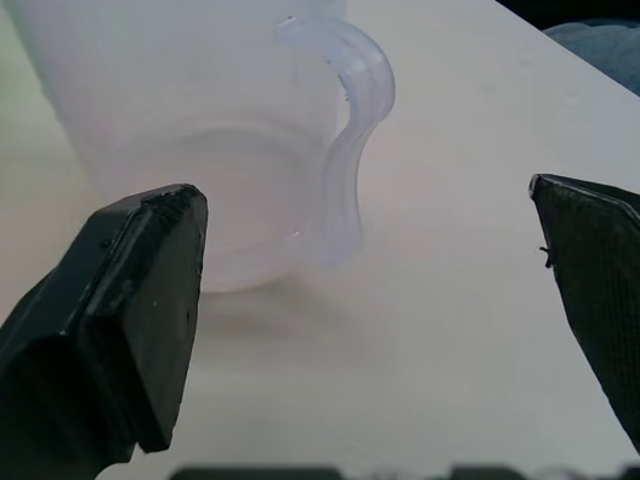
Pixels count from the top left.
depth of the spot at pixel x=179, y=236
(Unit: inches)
3.0
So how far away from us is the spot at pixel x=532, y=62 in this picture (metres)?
0.297
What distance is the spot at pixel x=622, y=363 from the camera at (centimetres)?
7.1
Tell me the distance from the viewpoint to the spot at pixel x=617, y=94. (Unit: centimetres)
27.3
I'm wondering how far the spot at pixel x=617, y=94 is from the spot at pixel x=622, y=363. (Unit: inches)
10.3
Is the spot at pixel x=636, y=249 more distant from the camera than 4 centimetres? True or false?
true
